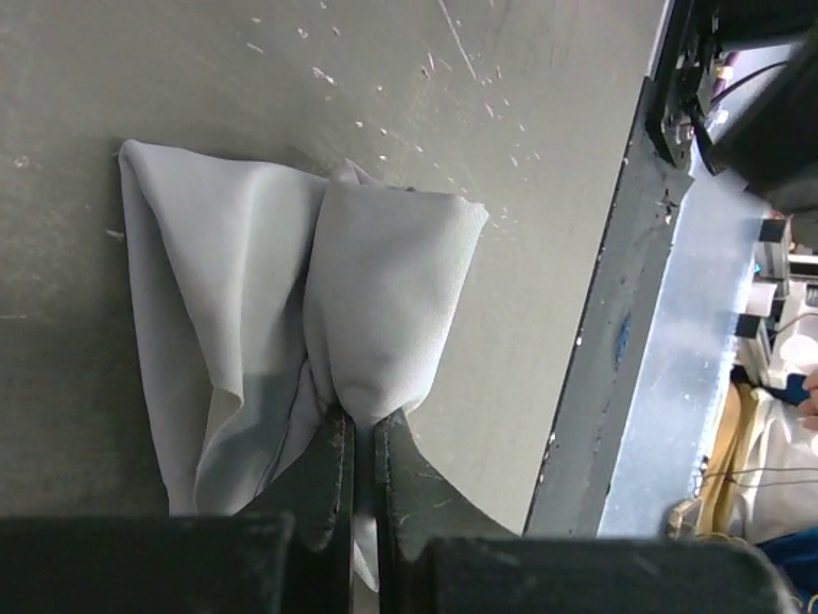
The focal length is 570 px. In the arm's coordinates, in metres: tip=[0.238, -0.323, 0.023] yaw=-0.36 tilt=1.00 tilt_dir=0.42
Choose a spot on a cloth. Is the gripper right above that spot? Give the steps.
Cloth: pixel (295, 292)
Spot straight below the gripper: (330, 408)
Error right in the image: about -0.021 m
Error up in the image: about 0.036 m
Image right, in the arm's axes = (cos(yaw), sin(yaw)) = (cos(-0.36), sin(-0.36)) = (0.936, -0.352)
Image up, in the arm's axes = (-sin(yaw), cos(yaw)) = (0.352, 0.936)
Move = error right * image right + error up * image up = -0.021 * (0.936, -0.352) + 0.036 * (0.352, 0.936) = (-0.007, 0.041) m
Target = tip + move = (0.238, -0.323) + (-0.007, 0.041) = (0.231, -0.282) m
Length of the move = sqrt((-0.007)^2 + 0.041^2) = 0.042 m
Lined up (within 0.02 m)? 0.042 >= 0.02, so no
